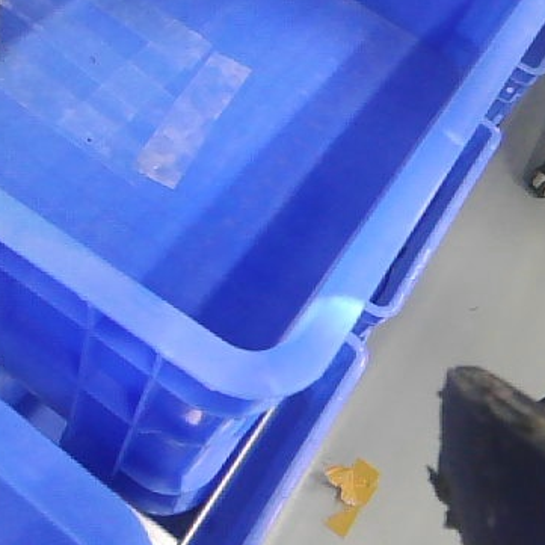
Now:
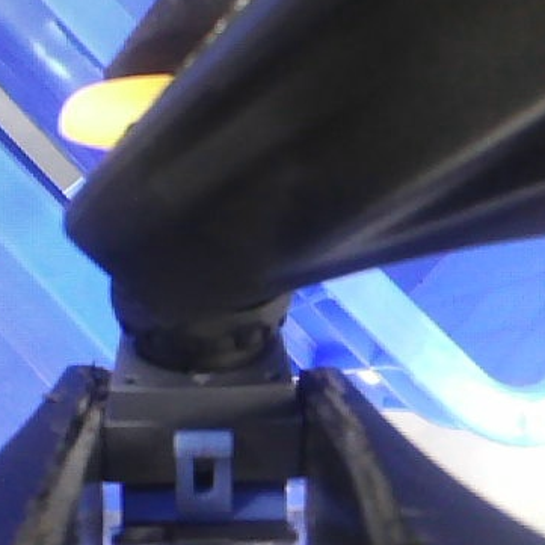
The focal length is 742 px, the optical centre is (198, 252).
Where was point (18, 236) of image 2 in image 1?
out of view
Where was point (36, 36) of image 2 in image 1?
out of view
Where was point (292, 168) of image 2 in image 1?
moved
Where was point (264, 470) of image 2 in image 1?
on the gripper
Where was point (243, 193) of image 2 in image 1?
moved
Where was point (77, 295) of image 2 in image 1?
out of view
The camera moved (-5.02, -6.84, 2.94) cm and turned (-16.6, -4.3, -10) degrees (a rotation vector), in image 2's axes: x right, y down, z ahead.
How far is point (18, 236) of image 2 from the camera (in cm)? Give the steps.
Match in image 1: out of view, so can't triangulate
Depth by eye ≈ 20.2 cm
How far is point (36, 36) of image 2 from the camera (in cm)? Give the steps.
Match in image 1: out of view, so can't triangulate
Depth by eye ≈ 22.0 cm
